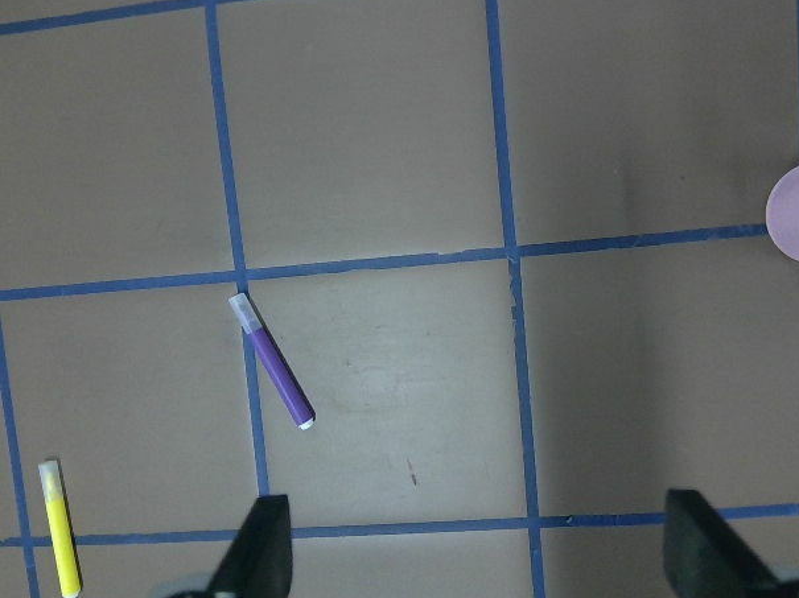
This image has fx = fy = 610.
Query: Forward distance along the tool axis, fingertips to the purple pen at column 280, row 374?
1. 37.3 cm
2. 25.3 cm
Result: 1
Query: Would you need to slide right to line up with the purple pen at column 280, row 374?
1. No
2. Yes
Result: 1
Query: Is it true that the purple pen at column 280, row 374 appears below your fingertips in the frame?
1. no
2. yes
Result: 1
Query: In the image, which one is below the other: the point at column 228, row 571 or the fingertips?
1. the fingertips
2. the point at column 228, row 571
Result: 2
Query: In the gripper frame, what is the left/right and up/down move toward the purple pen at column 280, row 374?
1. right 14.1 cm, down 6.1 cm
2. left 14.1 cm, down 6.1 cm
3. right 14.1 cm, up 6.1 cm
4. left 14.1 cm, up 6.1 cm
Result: 2
